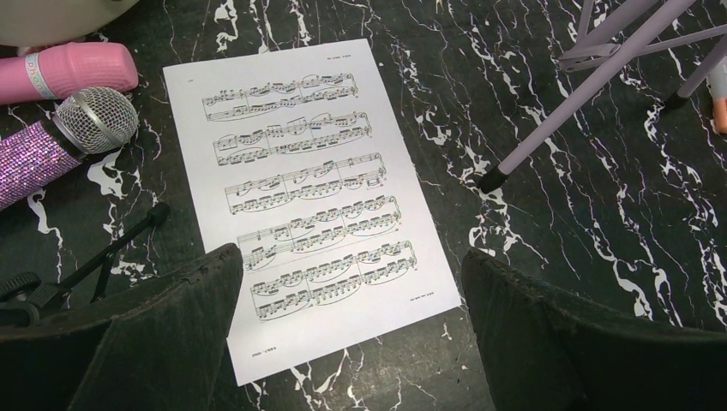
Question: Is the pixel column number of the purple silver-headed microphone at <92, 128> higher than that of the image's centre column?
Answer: no

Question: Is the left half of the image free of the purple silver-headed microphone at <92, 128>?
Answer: no

